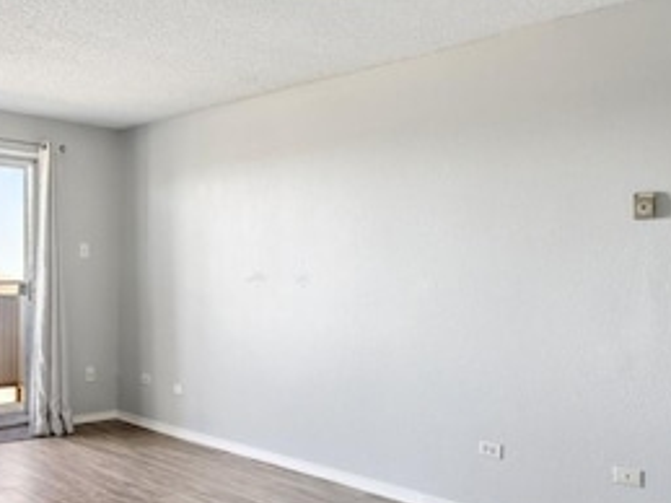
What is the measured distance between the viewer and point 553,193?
3740 mm

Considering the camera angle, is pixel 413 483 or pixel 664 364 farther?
pixel 413 483

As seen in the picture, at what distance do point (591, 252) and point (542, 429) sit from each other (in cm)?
91

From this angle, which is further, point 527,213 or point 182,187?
point 182,187

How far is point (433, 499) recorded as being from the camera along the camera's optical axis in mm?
4108

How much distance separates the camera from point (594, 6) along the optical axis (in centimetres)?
363

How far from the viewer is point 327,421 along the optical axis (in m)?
4.73

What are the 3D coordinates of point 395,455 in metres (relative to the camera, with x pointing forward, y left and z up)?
(4.33, -0.35, -1.23)

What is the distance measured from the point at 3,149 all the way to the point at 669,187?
500cm

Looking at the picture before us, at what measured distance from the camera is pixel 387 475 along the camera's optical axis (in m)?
4.36

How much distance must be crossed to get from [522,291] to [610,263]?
46 centimetres

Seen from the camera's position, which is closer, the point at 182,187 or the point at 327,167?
the point at 327,167

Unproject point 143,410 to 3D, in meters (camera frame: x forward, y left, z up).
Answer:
(6.37, 1.73, -1.44)

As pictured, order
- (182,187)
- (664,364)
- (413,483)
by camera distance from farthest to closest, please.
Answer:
(182,187) → (413,483) → (664,364)

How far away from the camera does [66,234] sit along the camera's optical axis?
635 centimetres

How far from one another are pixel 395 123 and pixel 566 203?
4.00 ft

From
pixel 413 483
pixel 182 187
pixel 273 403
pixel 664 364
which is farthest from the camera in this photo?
pixel 182 187

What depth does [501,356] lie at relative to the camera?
3.87 metres

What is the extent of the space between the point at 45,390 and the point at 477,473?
3746 millimetres

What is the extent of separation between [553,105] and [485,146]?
0.40 meters

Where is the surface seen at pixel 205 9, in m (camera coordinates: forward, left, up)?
(3.66, 0.65, 1.18)

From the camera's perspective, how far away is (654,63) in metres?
3.47

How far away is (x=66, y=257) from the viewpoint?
6348 millimetres
